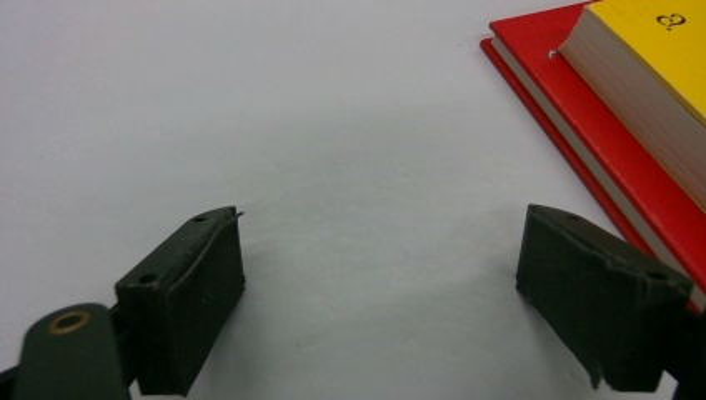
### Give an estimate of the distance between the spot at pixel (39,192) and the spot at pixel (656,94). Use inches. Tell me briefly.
It's about 7.4 inches.

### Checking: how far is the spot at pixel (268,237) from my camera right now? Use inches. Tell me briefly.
I'd say 4.3 inches.

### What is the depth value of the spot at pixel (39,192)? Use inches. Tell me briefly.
It's about 4.5 inches away.

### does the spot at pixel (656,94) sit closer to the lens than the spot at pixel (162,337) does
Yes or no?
No

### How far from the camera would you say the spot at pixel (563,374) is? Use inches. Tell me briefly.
The depth is 3.6 inches.

